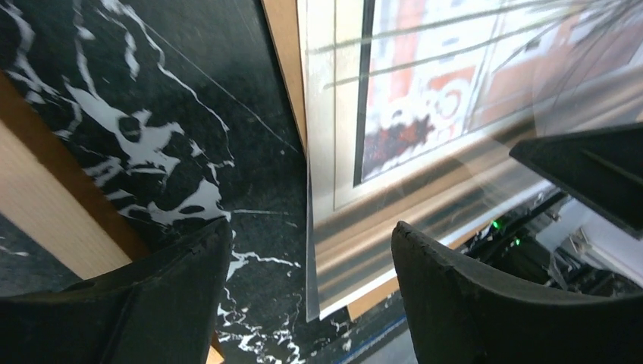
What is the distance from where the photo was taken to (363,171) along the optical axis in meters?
0.168

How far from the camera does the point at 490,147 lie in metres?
0.227

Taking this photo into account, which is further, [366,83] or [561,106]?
[561,106]

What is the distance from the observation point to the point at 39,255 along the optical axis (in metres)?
0.113

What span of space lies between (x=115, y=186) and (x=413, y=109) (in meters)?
0.131

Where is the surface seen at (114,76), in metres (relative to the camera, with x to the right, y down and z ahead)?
(-0.057, -0.031, 0.092)

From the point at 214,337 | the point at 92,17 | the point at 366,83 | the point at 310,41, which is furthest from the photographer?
the point at 214,337

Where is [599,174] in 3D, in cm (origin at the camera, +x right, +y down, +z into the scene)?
(15.9, -0.6, 18.1)

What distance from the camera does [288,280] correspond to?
8.14 inches

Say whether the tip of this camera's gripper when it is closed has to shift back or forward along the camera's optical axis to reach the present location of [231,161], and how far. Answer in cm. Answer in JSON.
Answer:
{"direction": "back", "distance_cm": 1.9}

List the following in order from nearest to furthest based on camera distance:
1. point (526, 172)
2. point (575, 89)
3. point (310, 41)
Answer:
point (310, 41) < point (575, 89) < point (526, 172)

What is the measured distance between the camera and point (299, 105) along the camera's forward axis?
0.125 meters

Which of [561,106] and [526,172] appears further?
[526,172]

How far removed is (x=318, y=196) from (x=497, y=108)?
0.415ft

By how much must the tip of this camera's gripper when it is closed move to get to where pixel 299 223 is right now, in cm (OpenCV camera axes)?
(-0.6, 0.3, 2.7)

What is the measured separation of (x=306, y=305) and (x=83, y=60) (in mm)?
192

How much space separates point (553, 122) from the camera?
0.837ft

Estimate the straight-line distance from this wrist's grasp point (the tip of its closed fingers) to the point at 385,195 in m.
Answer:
0.064

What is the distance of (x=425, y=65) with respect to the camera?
0.145m

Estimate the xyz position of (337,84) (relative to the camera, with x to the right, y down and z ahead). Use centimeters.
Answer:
(0.8, -3.9, 12.6)

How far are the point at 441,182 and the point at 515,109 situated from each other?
0.066m

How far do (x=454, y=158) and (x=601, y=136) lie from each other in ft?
0.252

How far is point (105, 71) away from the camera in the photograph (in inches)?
3.56

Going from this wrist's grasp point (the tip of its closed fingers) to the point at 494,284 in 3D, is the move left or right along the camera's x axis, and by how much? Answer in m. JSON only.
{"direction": "right", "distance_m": 0.044}

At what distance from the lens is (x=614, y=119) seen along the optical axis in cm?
32.0

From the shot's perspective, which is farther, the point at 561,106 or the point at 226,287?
the point at 561,106

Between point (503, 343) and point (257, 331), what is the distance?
0.195 metres
